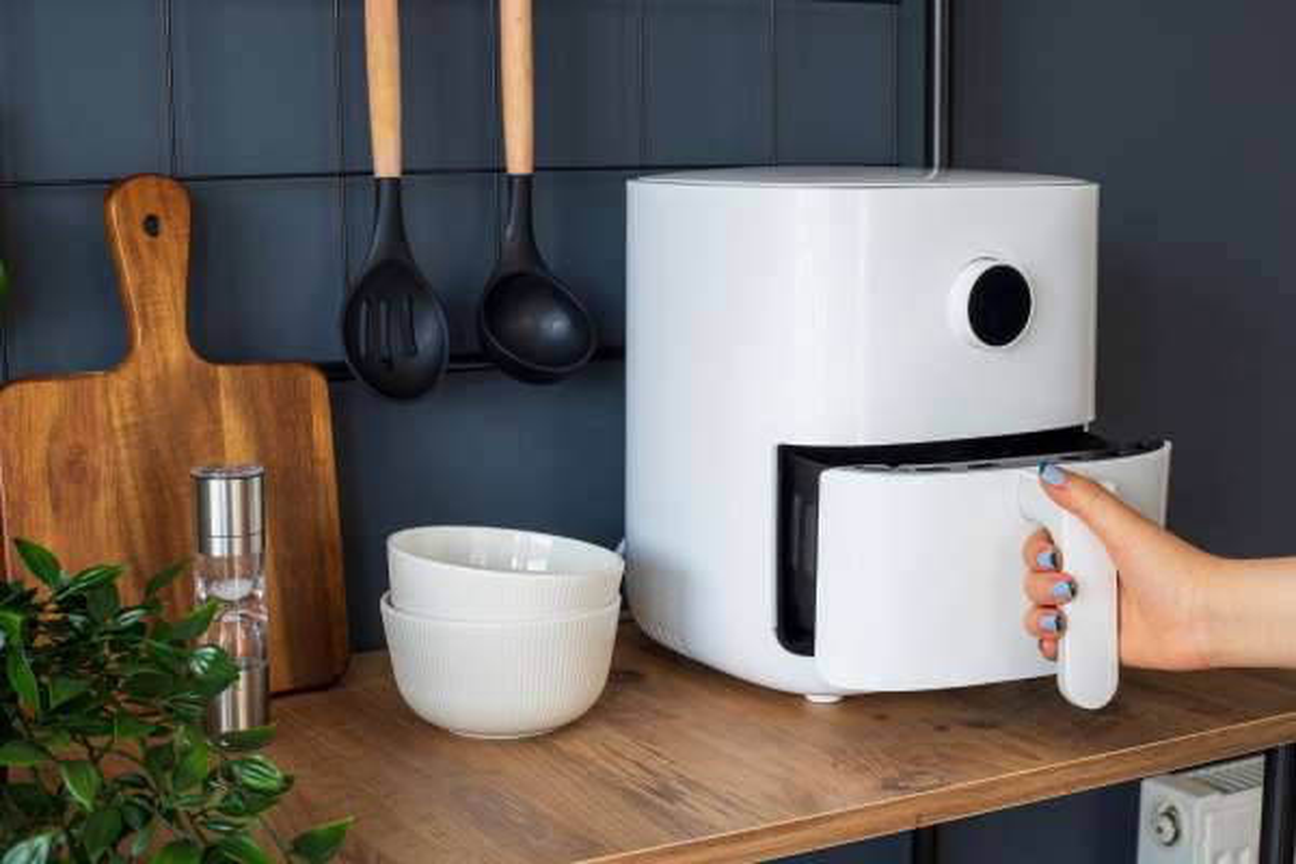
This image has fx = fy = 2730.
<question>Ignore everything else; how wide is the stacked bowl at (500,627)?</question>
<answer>Approximately 0.13 m.</answer>
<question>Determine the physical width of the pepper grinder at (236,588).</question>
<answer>Approximately 0.04 m.</answer>
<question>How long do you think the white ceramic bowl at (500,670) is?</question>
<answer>Approximately 0.12 m.</answer>
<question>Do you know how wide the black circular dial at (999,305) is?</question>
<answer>Approximately 0.05 m.</answer>
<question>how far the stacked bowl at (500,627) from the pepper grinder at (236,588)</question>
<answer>Approximately 0.14 m.</answer>
